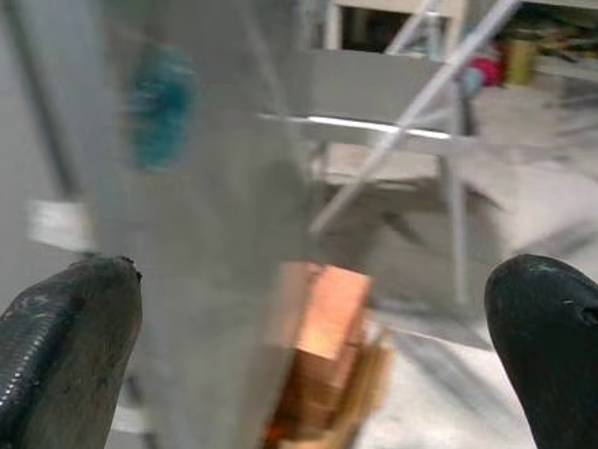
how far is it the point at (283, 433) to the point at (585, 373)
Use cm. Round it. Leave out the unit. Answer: 91
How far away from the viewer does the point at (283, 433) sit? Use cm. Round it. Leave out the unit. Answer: 92
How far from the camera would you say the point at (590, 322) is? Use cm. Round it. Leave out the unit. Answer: 7
